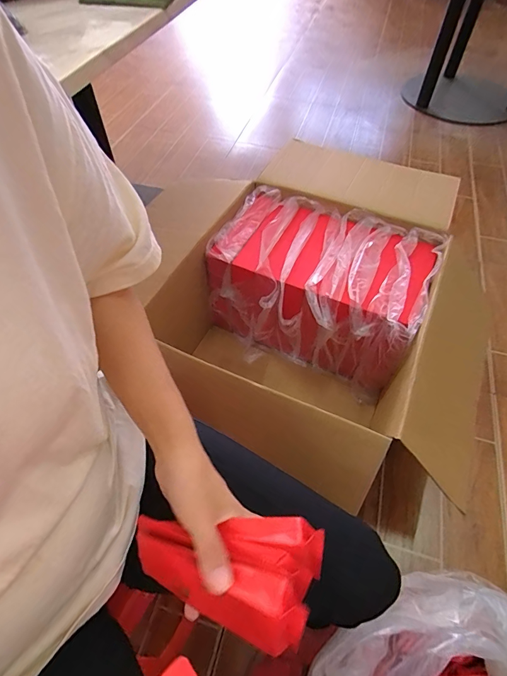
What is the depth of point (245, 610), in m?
0.272
